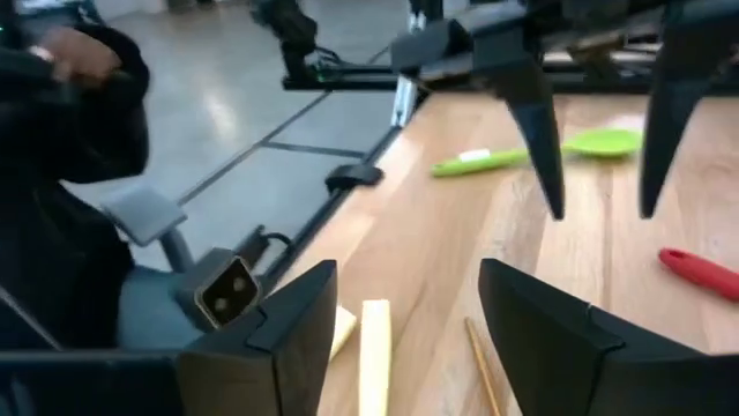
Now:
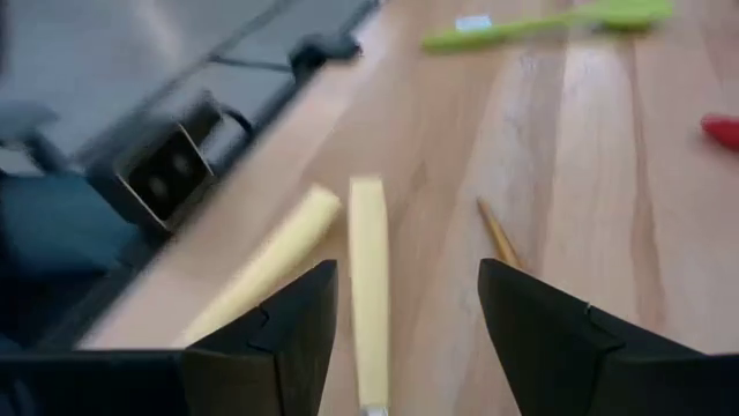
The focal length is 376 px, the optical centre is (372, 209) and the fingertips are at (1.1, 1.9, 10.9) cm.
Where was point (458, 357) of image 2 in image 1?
out of view
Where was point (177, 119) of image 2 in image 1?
[235, 253]
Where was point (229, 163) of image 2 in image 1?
[271, 275]
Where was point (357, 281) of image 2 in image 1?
[362, 390]
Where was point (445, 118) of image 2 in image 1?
[446, 240]
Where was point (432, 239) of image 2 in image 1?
[425, 354]
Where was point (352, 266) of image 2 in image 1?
[360, 374]
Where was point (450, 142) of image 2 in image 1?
[448, 264]
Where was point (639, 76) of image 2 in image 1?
[612, 202]
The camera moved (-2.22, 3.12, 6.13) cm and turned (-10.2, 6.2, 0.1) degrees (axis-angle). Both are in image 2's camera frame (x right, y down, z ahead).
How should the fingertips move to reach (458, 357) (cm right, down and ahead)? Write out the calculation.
Match in image 1: out of view, so can't triangulate
Depth ≈ 15.0 cm
Right of the camera = (x − centre x) × depth ÷ focal length = (458 − 372) × 15.0 ÷ 376 = 3.4 cm
Down from the camera = (y − centre y) × depth ÷ focal length = (357 − 209) × 15.0 ÷ 376 = 5.9 cm
From the fingertips = (right, down, depth) − fingertips = (3.4, 5.9, 15.0) − (1.1, 1.9, 10.9) = (2.3, 4.0, 4.1) cm
Between the fingers? no
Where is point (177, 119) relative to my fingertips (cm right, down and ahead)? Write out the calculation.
Match in image 1: (235, 253)
Lens distortion: small
Without the rotation = (235, 253) rotated by (10.2, -6.2, -0.1) degrees = (188, 187)
Disparity in y = 187 − 119 = 68 px
Pixels from centre = 187 − 209 = -22 px
Depth = (focal length × move down − pixels from centre × move ahead) ÷ disparity = (376 × 3.12 − (-22) × 6.13) ÷ 68 = (1173.12 − (-134.86)) ÷ 68 = 1307.98 ÷ 68 = 19.2 cm
Right of the camera = (x − centre x) × depth ÷ focal length = (177 − 372) × 19.2 ÷ 376 = -10.0 cm
Down from the camera = (y − centre y) × depth ÷ focal length = (119 − 209) × 19.2 ÷ 376 = -4.6 cm
From the fingertips = (right, down, depth) − fingertips = (-10.0, -4.6, 19.2) − (1.1, 1.9, 10.9) = (-11.1, -6.5, 8.3) cm
Between the fingers? no
